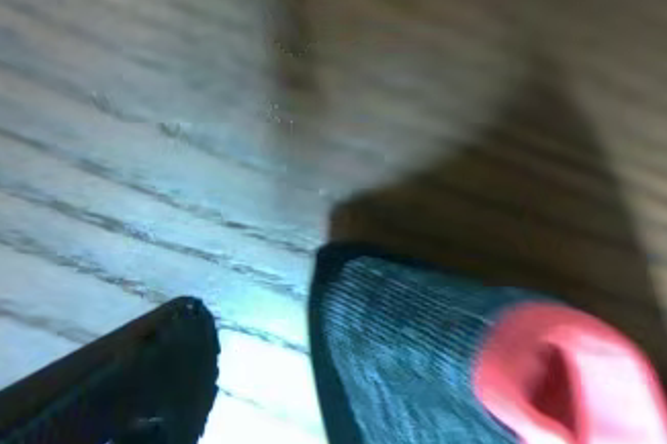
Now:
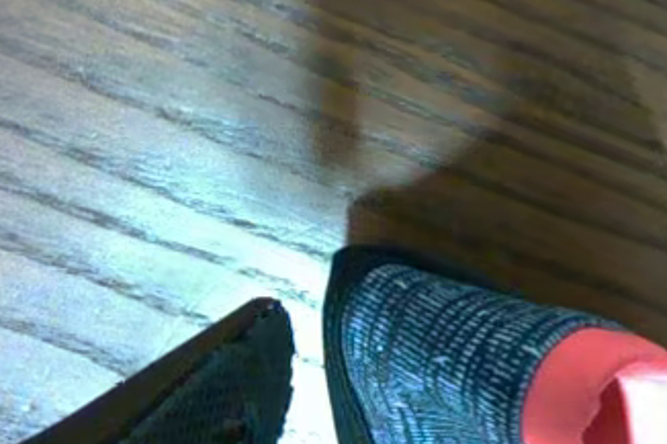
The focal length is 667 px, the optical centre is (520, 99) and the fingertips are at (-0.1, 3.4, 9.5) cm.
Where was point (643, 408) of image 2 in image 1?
[587, 374]
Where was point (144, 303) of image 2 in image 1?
[146, 299]
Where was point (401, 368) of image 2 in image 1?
[377, 343]
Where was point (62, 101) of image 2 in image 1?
[76, 120]
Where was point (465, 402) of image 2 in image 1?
[432, 368]
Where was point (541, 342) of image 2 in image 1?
[492, 310]
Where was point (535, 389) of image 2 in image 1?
[487, 352]
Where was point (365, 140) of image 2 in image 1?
[340, 146]
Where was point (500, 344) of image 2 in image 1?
[459, 314]
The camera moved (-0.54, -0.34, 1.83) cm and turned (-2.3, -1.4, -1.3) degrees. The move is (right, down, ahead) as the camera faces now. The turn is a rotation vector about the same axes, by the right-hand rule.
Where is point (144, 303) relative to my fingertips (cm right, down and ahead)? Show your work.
Match in image 1: (146, 299)
Lens distortion: small
With the camera's turn undone = (146, 299) rotated by (2.3, 1.4, 1.3) degrees = (167, 260)
Disparity in y = 260 - 303 = -43 px
Pixels from centre = 260 - 99 = 161 px
Depth = (focal length * move down - pixels from centre * move ahead) / disparity = (667 * (-0.34) - 161 * 1.83) / (-43) = (-226.78 - 294.63) / (-43) = -521.41 / (-43) = 12.1 cm
Right of the camera = (x - centre x) * depth / focal length = (144 - 520) * 12.1 / 667 = -6.8 cm
Down from the camera = (y - centre y) * depth / focal length = (303 - 99) * 12.1 / 667 = 3.7 cm
From the fingertips = (right, down, depth) - fingertips = (-6.8, 3.7, 12.1) - (-0.1, 3.4, 9.5) = (-6.7, 0.3, 2.6) cm
Between the fingers? no
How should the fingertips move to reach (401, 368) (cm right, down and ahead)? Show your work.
Match in image 1: (377, 343)
Lens distortion: small
With the camera's turn undone = (377, 343) rotated by (2.3, 1.4, 1.3) degrees = (391, 309)
Disparity in y = 309 - 368 = -59 px
Pixels from centre = 309 - 99 = 210 px
Depth = (focal length * move down - pixels from centre * move ahead) / disparity = (667 * (-0.34) - 210 * 1.83) / (-59) = (-226.78 - 384.3) / (-59) = -611.08 / (-59) = 10.4 cm
Right of the camera = (x - centre x) * depth / focal length = (401 - 520) * 10.4 / 667 = -1.9 cm
Down from the camera = (y - centre y) * depth / focal length = (368 - 99) * 10.4 / 667 = 4.2 cm
From the fingertips = (right, down, depth) - fingertips = (-1.9, 4.2, 10.4) - (-0.1, 3.4, 9.5) = (-1.8, 0.8, 0.9) cm
Between the fingers? maybe
